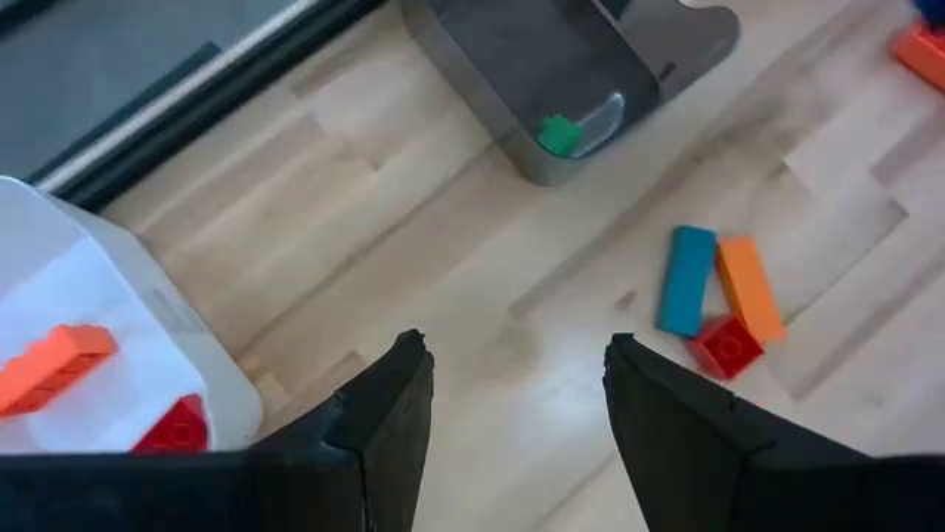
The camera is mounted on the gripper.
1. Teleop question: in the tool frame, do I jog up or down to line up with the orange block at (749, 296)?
down
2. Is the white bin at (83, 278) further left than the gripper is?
yes
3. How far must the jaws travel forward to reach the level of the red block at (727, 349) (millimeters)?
176 mm
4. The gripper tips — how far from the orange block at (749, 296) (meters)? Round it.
0.27 m
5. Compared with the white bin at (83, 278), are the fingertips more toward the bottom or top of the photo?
bottom
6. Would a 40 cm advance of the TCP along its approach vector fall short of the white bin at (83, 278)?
no
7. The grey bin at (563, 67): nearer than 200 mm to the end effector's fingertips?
no
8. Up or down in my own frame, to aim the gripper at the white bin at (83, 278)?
down
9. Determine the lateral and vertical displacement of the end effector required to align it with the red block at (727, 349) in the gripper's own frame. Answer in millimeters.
right by 151 mm, down by 97 mm
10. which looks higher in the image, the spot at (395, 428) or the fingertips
the fingertips
